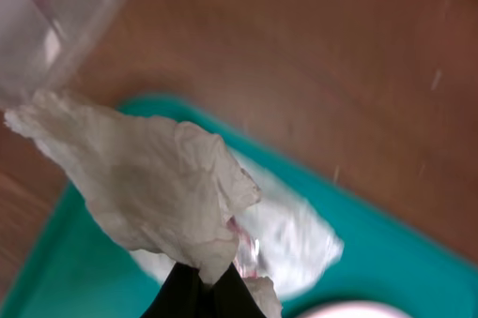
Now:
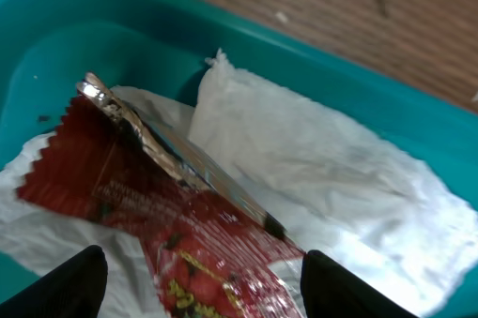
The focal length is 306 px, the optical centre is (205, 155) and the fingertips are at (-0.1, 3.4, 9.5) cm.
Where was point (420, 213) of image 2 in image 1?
[299, 223]
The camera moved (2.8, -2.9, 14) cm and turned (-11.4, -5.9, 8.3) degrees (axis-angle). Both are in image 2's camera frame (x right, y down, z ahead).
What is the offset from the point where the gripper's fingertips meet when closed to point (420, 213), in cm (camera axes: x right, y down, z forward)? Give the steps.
In image 1: (299, 223)
Lens distortion: small
With the camera's turn undone = (299, 223) rotated by (11.4, 5.9, -8.3) degrees = (337, 146)
Disparity in x = 337 - 420 = -83 px
Pixels from centre = 337 - 205 = 132 px
Depth = (focal length * move right - pixels from centre * move ahead) / disparity = (306 * 2.8 - 132 * 14) / (-83) = (856.8 - 1848) / (-83) = -991.2 / (-83) = 11.9 cm
Right of the camera = (x - centre x) * depth / focal length = (420 - 205) * 11.9 / 306 = 8.4 cm
Down from the camera = (y - centre y) * depth / focal length = (213 - 155) * 11.9 / 306 = 2.3 cm
Offset = (right, down, depth) - fingertips = (8.4, 2.3, 11.9) - (-0.1, 3.4, 9.5) = (8.5, -1.1, 2.4) cm
Between the fingers? no
